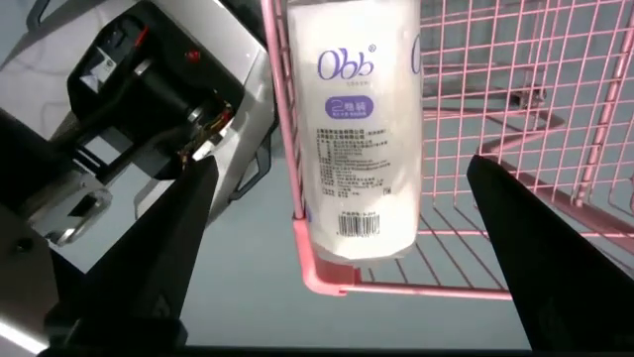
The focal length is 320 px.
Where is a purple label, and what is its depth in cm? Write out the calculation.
Position in the image: (350, 107)
Edges: (325, 107), (371, 107)
Apparent size = 371 − 325 = 46 px
Physical size ≈ 2.4 cm
Distance = focal length × physical size ÷ apparent size = 320 × 2.4 ÷ 46 = 16.7 cm
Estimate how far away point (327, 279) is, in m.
0.27
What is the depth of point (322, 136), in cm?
17.5
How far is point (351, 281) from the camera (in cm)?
27.1
